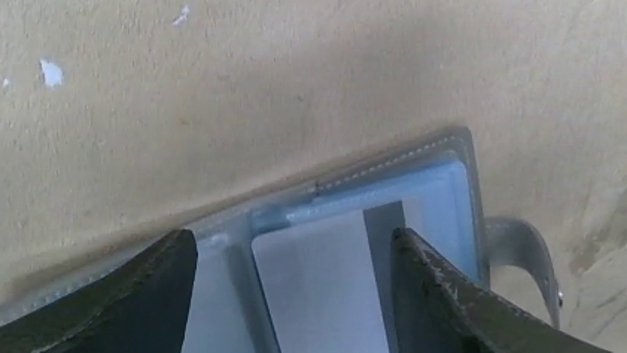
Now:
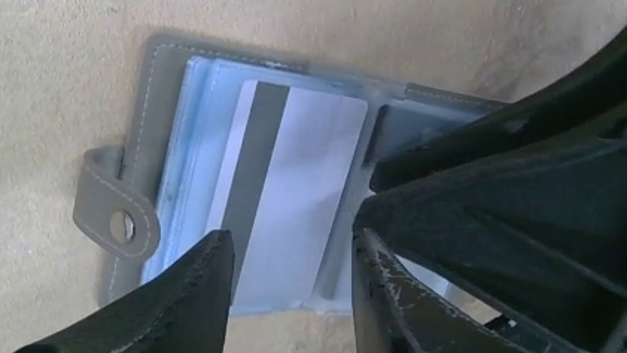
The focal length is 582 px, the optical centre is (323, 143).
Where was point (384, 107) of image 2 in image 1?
moved
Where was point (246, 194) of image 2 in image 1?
hidden
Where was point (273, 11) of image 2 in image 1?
[447, 106]
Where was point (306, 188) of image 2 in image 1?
hidden
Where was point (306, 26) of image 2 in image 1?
[475, 123]
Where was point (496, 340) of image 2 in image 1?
on the gripper
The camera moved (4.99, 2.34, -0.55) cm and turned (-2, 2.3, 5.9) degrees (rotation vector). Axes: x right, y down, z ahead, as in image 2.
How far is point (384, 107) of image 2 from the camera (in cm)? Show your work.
In image 1: it moved, so can't triangulate
Depth ≈ 22.5 cm
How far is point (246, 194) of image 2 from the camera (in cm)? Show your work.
In image 1: hidden, so can't triangulate
Depth ≈ 20.2 cm
